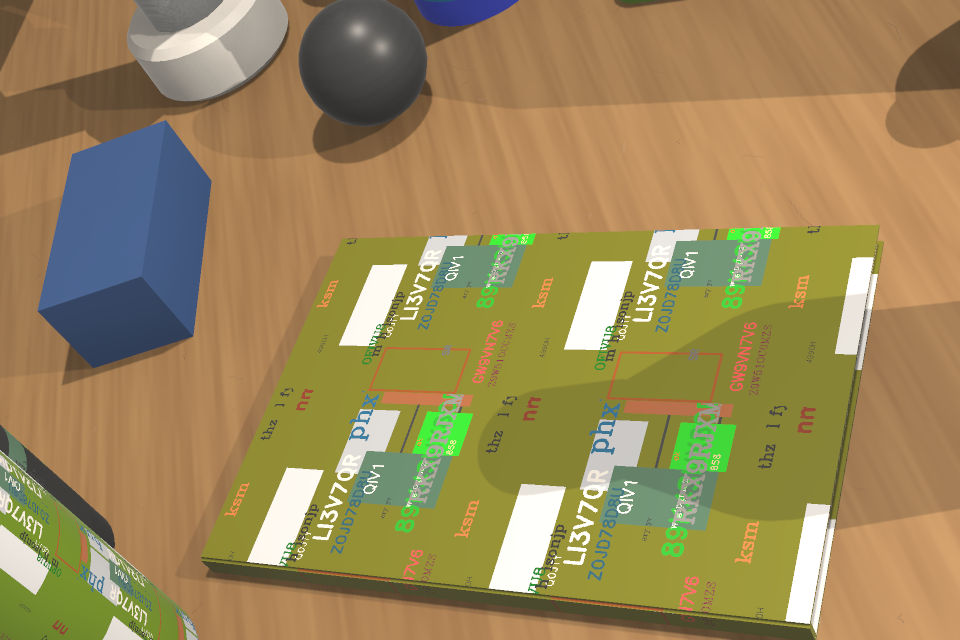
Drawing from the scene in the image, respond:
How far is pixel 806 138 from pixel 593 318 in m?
0.111

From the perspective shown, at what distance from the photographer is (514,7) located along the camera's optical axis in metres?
0.639

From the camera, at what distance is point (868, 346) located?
1.472ft

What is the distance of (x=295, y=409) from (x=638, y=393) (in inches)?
5.32

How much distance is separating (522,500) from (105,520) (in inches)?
6.97

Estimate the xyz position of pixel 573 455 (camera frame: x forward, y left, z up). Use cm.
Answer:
(45.4, -3.1, -4.5)

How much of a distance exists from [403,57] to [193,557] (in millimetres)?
228

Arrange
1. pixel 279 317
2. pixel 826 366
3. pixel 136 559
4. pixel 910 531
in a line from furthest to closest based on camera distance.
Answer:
pixel 279 317, pixel 136 559, pixel 826 366, pixel 910 531

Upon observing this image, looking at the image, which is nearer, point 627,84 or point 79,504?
point 79,504

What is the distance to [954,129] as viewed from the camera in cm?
49.2

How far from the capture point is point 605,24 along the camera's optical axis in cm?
60.5

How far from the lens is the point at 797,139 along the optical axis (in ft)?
1.700

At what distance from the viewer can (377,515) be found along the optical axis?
0.470 meters

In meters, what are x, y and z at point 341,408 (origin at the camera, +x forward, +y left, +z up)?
(0.508, 0.051, -0.033)

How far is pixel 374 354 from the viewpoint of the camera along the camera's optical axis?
1.701 feet

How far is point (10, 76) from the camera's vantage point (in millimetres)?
781

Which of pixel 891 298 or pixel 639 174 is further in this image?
pixel 639 174

